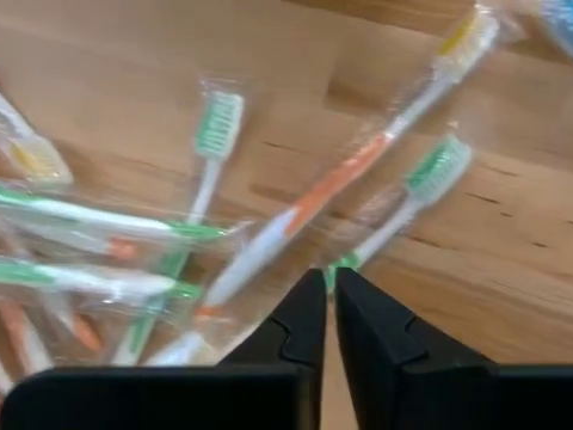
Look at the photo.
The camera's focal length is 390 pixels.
depth from camera for the surface at (105,143)
Answer in a sentence.
=> The depth of the surface at (105,143) is 7.5 inches.
Compute the depth of the surface at (284,303) in camera coordinates. Answer in a sentence.
=> The depth of the surface at (284,303) is 3.2 inches.
From where this photo was taken, how far away is the surface at (327,342)? Answer in a sentence.
=> From the look of it, the surface at (327,342) is 6.8 inches from the camera.
Tell me how far into the scene the surface at (365,222) sits, measured from the camera. Answer in a sentence.
=> Along the camera's viewing axis, the surface at (365,222) is 6.7 inches out.
